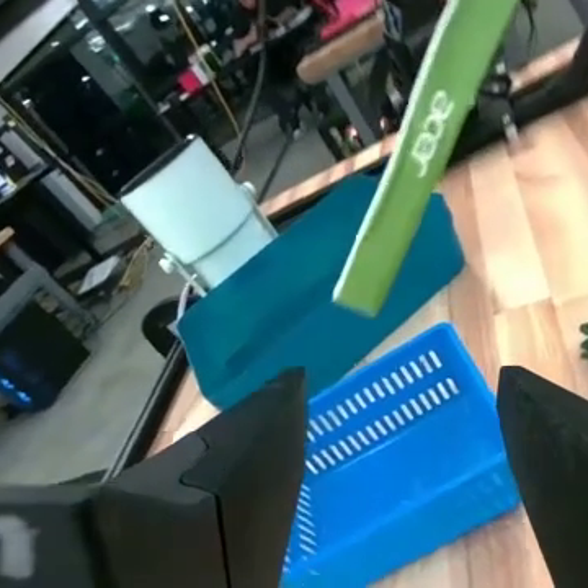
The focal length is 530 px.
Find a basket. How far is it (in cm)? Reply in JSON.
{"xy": [396, 433], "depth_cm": 36.2}
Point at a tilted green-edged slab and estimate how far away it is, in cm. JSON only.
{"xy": [425, 147], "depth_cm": 15.0}
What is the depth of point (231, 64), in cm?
368.2
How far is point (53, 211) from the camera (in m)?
4.06
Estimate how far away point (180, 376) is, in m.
0.60
